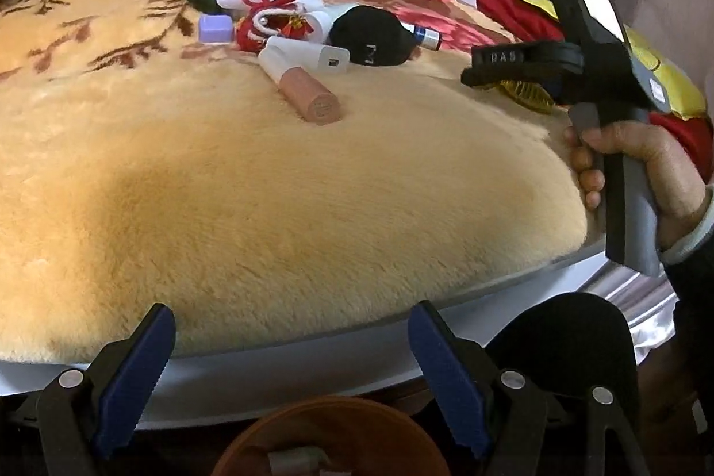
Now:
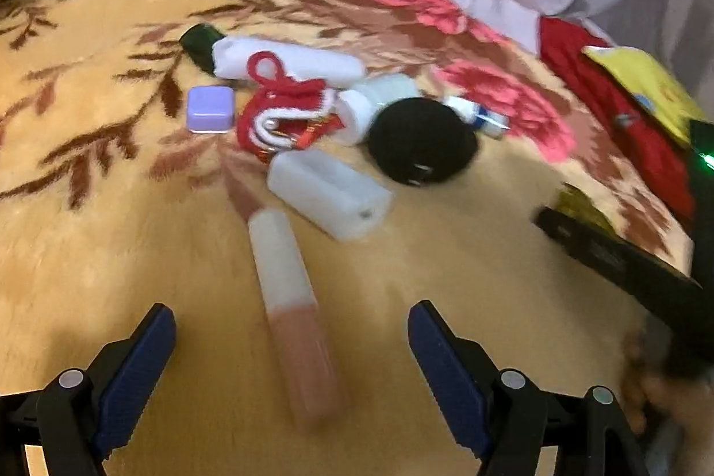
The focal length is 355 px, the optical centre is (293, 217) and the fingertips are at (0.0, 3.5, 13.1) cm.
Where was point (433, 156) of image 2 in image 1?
[380, 40]
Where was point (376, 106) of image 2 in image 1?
[335, 17]
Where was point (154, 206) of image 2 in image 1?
[188, 65]
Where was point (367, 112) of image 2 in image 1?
[328, 22]
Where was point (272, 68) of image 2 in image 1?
out of view
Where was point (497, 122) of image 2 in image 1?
[434, 37]
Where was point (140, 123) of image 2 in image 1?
[165, 39]
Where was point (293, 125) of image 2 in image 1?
[278, 22]
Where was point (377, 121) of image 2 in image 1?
[336, 25]
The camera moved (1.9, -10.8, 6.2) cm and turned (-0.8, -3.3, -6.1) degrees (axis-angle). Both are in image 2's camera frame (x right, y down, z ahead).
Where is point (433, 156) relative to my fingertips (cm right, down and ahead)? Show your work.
Match in image 1: (380, 40)
Lens distortion: too large to triangulate
Depth by eye ~ 19.7 cm
Right of the camera ~ 8.3 cm
Down from the camera ~ -3.6 cm
Offset = (right, down, depth) - fingertips = (8.3, -3.6, 19.7) - (0.0, 3.5, 13.1) = (8.3, -7.1, 6.6) cm
Between the fingers? no
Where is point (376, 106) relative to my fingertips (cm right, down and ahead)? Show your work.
Match in image 1: (335, 17)
Lens distortion: too large to triangulate
Depth by eye ~ 21.9 cm
Right of the camera ~ 5.4 cm
Down from the camera ~ -7.3 cm
Offset = (right, down, depth) - fingertips = (5.4, -7.3, 21.9) - (0.0, 3.5, 13.1) = (5.4, -10.8, 8.8) cm
Between the fingers? no
